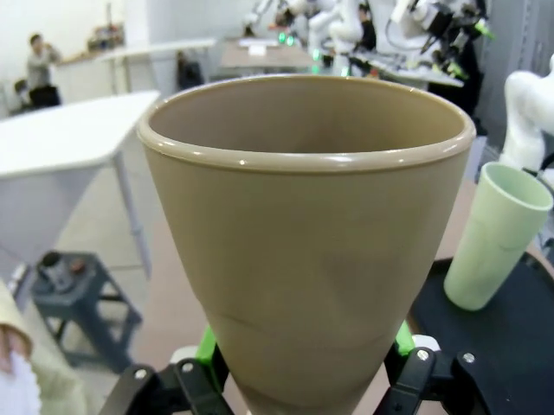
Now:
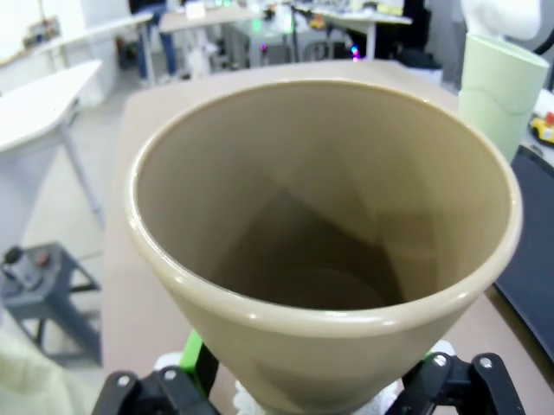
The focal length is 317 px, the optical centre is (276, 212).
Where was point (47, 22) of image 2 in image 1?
[113, 28]
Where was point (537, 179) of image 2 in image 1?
[534, 290]
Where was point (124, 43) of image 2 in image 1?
[185, 63]
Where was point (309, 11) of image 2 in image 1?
[367, 63]
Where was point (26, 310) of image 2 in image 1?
[52, 310]
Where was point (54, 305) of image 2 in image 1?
[80, 309]
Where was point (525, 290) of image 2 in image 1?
hidden
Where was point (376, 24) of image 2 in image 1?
[429, 84]
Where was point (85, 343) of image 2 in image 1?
[102, 349]
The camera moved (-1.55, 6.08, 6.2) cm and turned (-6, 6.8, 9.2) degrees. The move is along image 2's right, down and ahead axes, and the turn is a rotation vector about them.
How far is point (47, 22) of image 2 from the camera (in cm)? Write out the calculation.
In image 1: (113, 28)
Lens distortion: too large to triangulate
Depth by eye ≈ 239.2 cm
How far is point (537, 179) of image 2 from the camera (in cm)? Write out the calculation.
In image 1: (534, 290)
Lens distortion: too large to triangulate
Depth by eye ≈ 31.5 cm
